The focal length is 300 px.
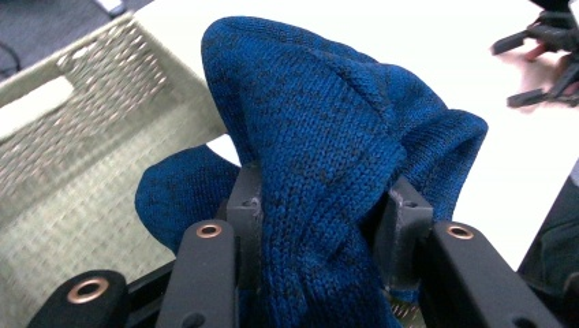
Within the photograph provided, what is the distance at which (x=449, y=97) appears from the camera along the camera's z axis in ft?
1.378

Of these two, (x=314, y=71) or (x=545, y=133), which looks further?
(x=545, y=133)

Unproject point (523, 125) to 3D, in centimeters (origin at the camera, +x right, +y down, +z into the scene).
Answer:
(33.3, -5.4, 41.4)

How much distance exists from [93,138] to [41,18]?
1.457m

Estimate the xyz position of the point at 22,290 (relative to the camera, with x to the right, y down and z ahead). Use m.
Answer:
(-0.260, 0.124, 0.288)

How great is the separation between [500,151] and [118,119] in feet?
1.634

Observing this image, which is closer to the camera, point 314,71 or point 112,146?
point 314,71

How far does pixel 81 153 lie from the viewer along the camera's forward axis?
13.51 inches

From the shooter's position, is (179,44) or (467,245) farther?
(179,44)

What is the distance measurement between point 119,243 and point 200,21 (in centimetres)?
32.4

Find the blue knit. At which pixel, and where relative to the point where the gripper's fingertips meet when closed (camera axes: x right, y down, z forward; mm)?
(321,149), offset (-2, -10, -34)

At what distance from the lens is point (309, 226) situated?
0.246ft

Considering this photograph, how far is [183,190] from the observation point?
4.92 inches

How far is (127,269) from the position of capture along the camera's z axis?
30.3 centimetres

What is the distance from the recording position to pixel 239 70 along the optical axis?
98mm

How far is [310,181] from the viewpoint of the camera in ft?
0.248

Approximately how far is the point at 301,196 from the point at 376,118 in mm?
33

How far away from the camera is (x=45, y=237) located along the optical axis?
308 millimetres
